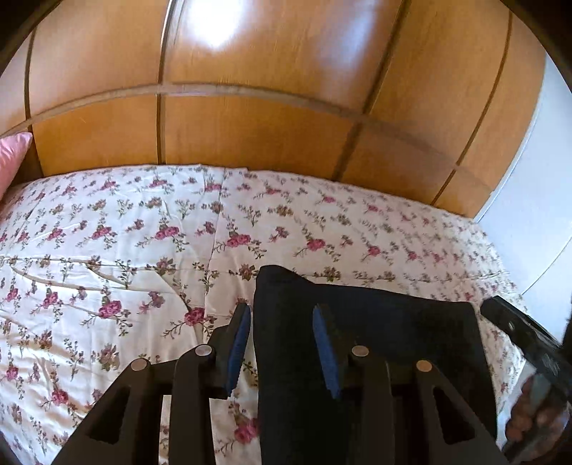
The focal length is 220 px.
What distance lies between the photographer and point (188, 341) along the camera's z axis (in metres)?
0.17

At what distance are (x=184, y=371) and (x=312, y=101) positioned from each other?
16.81 inches

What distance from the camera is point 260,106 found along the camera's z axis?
336 millimetres

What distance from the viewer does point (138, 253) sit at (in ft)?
0.72

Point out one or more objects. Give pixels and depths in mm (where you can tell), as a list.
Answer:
- wooden panelled wall [250, 136]: 376 mm
- pink pillow [13, 157]
- floral bedspread [107, 250]: 210 mm
- dark pants [405, 325]

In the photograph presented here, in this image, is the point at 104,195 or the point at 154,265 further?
the point at 104,195

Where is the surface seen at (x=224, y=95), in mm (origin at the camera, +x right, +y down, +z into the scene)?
(-99, -266, 308)

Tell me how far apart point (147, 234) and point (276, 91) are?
314mm

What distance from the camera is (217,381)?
6.3cm

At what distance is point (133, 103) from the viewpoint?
0.882 ft

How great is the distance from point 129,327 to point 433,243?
544mm

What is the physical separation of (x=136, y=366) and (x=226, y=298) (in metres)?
0.15

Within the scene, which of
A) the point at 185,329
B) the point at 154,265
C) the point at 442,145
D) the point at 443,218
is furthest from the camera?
the point at 443,218

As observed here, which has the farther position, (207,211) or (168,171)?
(168,171)

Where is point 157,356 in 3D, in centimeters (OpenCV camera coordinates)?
(-11.0, 9.6, 15.7)

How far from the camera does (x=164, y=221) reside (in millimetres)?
260

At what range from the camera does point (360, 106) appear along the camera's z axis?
34.8 centimetres

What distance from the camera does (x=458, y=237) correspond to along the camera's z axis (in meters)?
0.47
